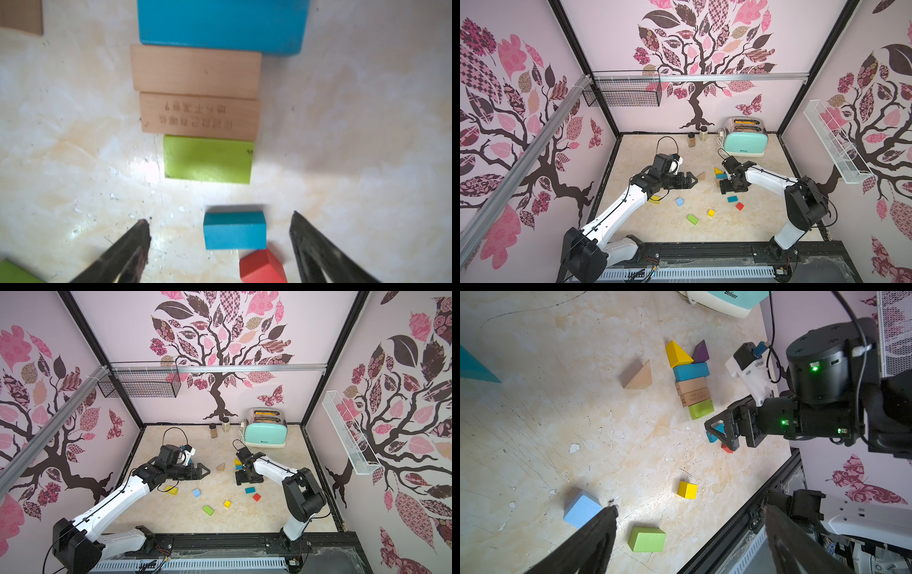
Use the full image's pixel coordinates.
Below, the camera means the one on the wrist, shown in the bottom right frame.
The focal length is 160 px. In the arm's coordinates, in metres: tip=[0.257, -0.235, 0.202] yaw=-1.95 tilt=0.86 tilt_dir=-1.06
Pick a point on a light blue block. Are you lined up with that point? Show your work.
Light blue block: pixel (582, 509)
Spot straight below the gripper: (615, 478)
Error right in the image ≈ -0.042 m
Error up in the image ≈ -0.027 m
Image right, in the arm's axes = (cos(yaw), sin(yaw)) = (cos(-1.95), sin(-1.95)) = (-0.370, -0.929)
Image up, in the arm's axes = (-sin(yaw), cos(yaw)) = (0.929, -0.370)
Move = error right * image right + error up * image up = -0.042 * (-0.370, -0.929) + (-0.027) * (0.929, -0.370) = (-0.010, 0.049) m
Target = tip + move = (0.257, -0.235) + (-0.010, 0.049) = (0.247, -0.186) m
Distance to move = sqrt((-0.010)^2 + 0.049^2) = 0.050 m
Lined up (within 0.02 m)? 0.050 >= 0.02, so no
